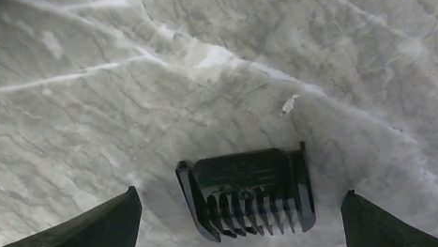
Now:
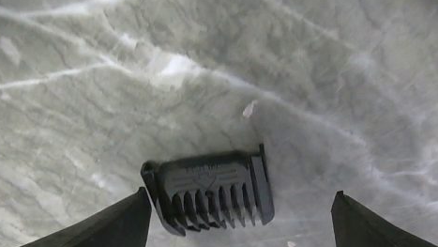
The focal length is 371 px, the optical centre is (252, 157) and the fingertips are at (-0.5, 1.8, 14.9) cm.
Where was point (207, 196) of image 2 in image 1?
[244, 198]
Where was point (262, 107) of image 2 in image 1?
[303, 102]
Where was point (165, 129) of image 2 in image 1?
[201, 125]
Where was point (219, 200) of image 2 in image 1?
[256, 203]
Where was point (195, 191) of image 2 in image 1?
[231, 192]
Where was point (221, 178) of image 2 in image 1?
[259, 179]
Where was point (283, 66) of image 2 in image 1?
[326, 56]
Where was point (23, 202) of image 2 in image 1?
[61, 201]
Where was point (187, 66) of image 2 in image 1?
[224, 57]
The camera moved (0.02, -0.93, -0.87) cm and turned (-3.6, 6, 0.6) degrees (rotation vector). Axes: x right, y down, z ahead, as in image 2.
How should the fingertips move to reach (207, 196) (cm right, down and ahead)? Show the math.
Same point in image 1: (244, 198)
Lens distortion: small
Without the rotation = (244, 198) rotated by (3.6, -6, -0.6) degrees = (205, 175)
Shift in y = 175 − 196 = -21 px
Pixels from centre = 175 − 157 = 18 px
Depth = (focal length × move down − pixels from centre × move ahead) / shift = (371 × (-0.93) − 18 × (-0.87)) / (-21) = (-345.03 − (-15.66)) / (-21) = -329.37 / (-21) = 15.7 cm
Right of the camera = (x − centre x) × depth / focal length = (207 − 252) × 15.7 / 371 = -1.9 cm
Down from the camera = (y − centre y) × depth / focal length = (196 − 157) × 15.7 / 371 = 1.7 cm
Offset = (right, down, depth) − fingertips = (-1.9, 1.7, 15.7) − (-0.5, 1.8, 14.9) = (-1.4, -0.1, 0.8) cm
Is that point where the fingertips would close? maybe
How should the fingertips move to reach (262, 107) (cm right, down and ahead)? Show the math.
Same point in image 1: (303, 102)
Lens distortion: small
Without the rotation = (303, 102) rotated by (3.6, -6, -0.6) degrees = (263, 78)
Shift in y = 78 − 107 = -29 px
Pixels from centre = 78 − 157 = -79 px
Depth = (focal length × move down − pixels from centre × move ahead) / shift = (371 × (-0.93) − (-79) × (-0.87)) / (-29) = (-345.03 − 68.73) / (-29) = -413.76 / (-29) = 14.3 cm
Right of the camera = (x − centre x) × depth / focal length = (262 − 252) × 14.3 / 371 = 0.4 cm
Down from the camera = (y − centre y) × depth / focal length = (107 − 157) × 14.3 / 371 = -1.9 cm
Offset = (right, down, depth) − fingertips = (0.4, -1.9, 14.3) − (-0.5, 1.8, 14.9) = (0.9, -3.7, -0.6) cm
Is that point where the fingertips would close? no
